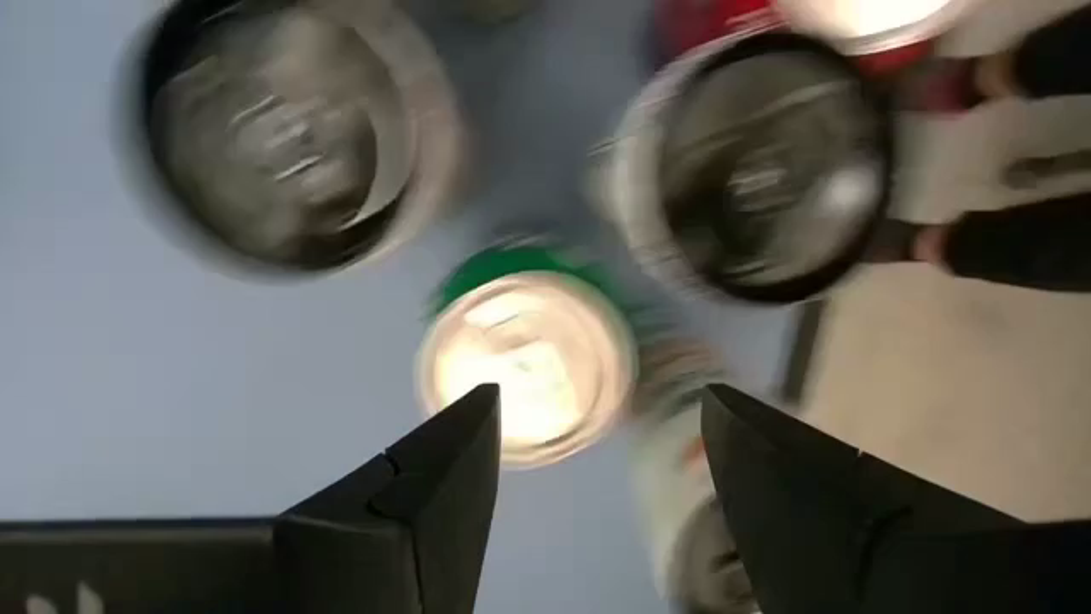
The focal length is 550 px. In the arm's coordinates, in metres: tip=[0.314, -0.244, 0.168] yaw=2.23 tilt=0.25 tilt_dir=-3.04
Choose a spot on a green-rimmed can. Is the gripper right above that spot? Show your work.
Green-rimmed can: pixel (524, 355)
Where the gripper would land: (564, 356)
Offset right in the picture ~ -0.011 m
Offset up in the picture ~ 0.001 m
Picture right, in the arm's axes = (cos(yaw), sin(yaw)) = (cos(2.23), sin(2.23)) = (-0.612, 0.790)
Picture up, in the arm's axes = (-sin(yaw), cos(yaw)) = (-0.790, -0.612)
Move = offset right * picture right + offset up * picture up = -0.011 * (-0.612, 0.790) + 0.001 * (-0.790, -0.612) = (0.006, -0.009) m
Goal = tip + move = (0.314, -0.244) + (0.006, -0.009) = (0.320, -0.253) m
Length of the move = sqrt(0.006**2 + (-0.009)**2) = 0.011 m
Lined up (within 0.02 m)? 0.011 < 0.02, so yes
